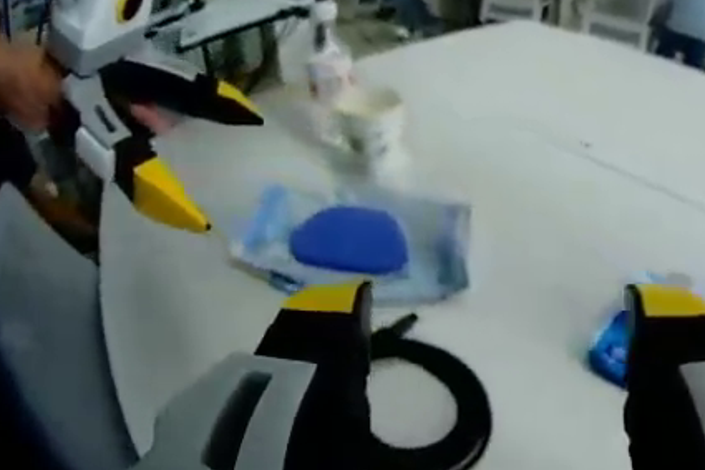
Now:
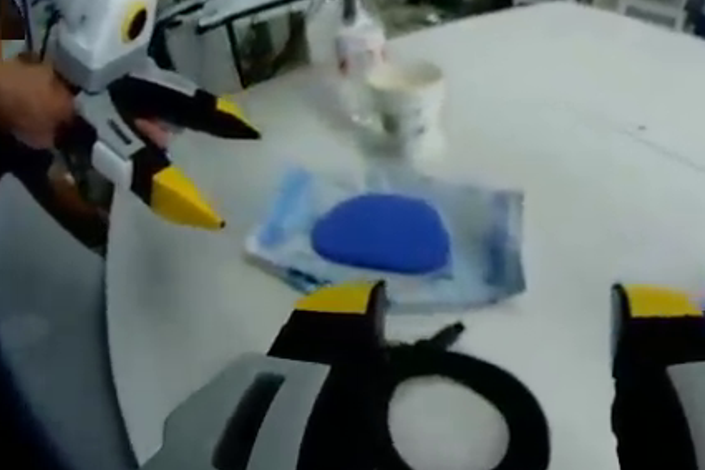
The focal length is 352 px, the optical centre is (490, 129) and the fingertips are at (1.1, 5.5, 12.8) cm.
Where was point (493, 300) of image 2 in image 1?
[443, 296]
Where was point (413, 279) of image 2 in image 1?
[377, 279]
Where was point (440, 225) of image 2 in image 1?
[399, 233]
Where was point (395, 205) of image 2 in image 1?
[361, 216]
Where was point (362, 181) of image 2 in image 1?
[332, 195]
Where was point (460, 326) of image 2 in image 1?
[414, 317]
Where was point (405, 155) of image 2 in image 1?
[370, 172]
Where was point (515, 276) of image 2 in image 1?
[461, 276]
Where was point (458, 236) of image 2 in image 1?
[414, 243]
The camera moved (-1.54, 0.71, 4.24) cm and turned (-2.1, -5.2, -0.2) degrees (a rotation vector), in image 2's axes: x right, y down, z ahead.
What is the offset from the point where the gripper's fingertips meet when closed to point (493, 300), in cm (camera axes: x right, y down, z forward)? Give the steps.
In image 1: (443, 296)
Lens distortion: too large to triangulate
Estimated depth ≈ 20.4 cm
Right of the camera ≈ 0.2 cm
Down from the camera ≈ 10.8 cm
Offset = (right, down, depth) - fingertips = (0.2, 10.8, 20.4) - (1.1, 5.5, 12.8) = (-0.9, 5.3, 7.6) cm
Between the fingers? no
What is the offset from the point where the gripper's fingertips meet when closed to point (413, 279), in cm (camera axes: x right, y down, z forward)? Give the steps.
In image 1: (377, 279)
Lens distortion: too large to triangulate
Estimated depth ≈ 21.8 cm
Right of the camera ≈ -5.2 cm
Down from the camera ≈ 10.1 cm
Offset = (right, down, depth) - fingertips = (-5.2, 10.1, 21.8) - (1.1, 5.5, 12.8) = (-6.3, 4.6, 9.0) cm
Between the fingers? no
